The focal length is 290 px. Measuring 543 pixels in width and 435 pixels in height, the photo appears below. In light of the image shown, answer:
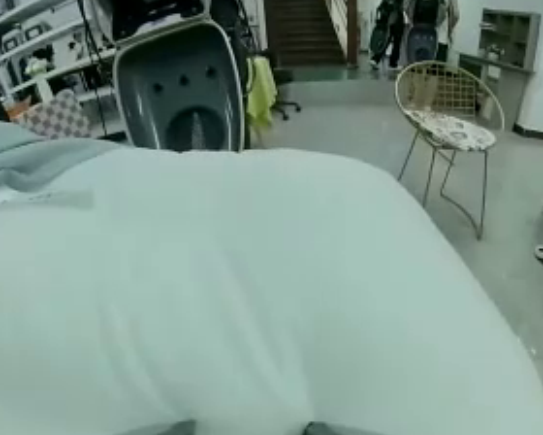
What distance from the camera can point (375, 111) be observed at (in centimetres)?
328.0

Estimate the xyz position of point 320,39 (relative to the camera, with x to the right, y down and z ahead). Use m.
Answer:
(0.969, -3.448, 5.463)

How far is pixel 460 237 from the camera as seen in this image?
4.515ft

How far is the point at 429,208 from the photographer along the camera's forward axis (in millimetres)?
1603

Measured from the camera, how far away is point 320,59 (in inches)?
207.91

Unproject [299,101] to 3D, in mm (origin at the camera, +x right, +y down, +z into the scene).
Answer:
(349, -1422, 3612)

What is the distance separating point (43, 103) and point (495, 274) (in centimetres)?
301.8

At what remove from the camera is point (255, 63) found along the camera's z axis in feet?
6.09

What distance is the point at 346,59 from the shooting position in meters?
5.23

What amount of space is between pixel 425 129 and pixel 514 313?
833 millimetres

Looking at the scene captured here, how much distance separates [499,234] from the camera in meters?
1.39

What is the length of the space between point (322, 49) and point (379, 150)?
4.03 meters

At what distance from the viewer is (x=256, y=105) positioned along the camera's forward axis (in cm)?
191.6

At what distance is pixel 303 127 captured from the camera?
9.520ft

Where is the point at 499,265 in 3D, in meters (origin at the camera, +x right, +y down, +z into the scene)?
(1.080, 0.176, 1.200)

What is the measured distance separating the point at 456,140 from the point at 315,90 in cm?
273.4
